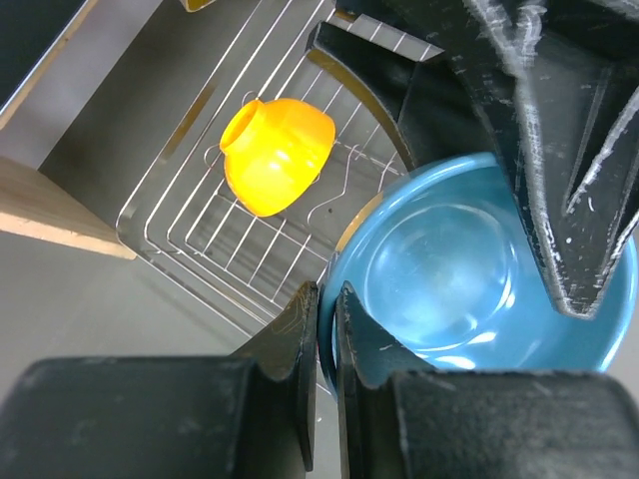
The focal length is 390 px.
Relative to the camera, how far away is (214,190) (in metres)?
0.45

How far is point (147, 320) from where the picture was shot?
430 mm

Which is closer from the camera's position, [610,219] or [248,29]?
[610,219]

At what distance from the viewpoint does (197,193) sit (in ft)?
1.47

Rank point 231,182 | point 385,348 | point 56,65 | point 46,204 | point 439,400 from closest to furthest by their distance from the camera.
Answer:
1. point 439,400
2. point 385,348
3. point 231,182
4. point 46,204
5. point 56,65

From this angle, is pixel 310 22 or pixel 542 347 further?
pixel 310 22

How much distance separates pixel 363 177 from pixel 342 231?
0.204 feet

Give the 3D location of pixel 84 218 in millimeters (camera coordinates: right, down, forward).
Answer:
(-268, -25, 431)

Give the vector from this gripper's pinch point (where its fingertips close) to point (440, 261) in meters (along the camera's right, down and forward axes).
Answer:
(0.048, -0.010, 0.016)

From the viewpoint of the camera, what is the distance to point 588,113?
4.23 inches

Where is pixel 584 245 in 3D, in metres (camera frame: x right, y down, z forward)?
(0.078, 0.002, 0.116)

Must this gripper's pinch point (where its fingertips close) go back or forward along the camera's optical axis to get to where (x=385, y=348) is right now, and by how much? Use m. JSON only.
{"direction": "back", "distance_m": 0.065}

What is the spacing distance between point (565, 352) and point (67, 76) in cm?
58.2

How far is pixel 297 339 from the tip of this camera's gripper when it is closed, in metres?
0.06

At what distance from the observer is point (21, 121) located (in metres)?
0.46

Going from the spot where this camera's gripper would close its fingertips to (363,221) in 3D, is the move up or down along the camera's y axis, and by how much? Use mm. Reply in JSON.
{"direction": "up", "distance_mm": 25}

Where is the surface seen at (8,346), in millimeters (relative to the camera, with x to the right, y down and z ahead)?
(-377, 127, 459)

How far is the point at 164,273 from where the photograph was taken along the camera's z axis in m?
0.43

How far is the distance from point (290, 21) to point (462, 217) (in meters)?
0.41

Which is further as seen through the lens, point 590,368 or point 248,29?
point 248,29

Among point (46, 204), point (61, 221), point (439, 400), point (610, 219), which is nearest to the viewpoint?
point (439, 400)

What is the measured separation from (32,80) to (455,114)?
0.27 meters

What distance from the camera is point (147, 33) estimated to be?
51.4 centimetres

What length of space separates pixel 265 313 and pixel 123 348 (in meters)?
0.17

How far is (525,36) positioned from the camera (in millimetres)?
88

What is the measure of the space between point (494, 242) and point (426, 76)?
7.5cm

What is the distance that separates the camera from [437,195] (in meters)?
0.15
